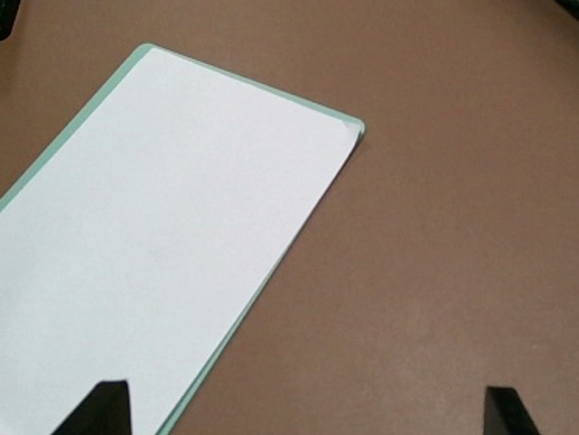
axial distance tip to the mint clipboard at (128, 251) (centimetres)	24
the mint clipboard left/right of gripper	left
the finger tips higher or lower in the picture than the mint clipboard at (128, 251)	lower
